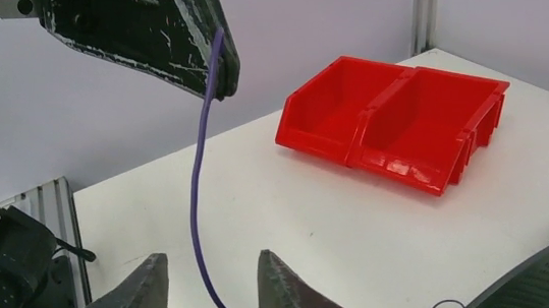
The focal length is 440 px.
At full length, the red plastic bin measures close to 25.6 centimetres.
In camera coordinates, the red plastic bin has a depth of 58.6 centimetres.
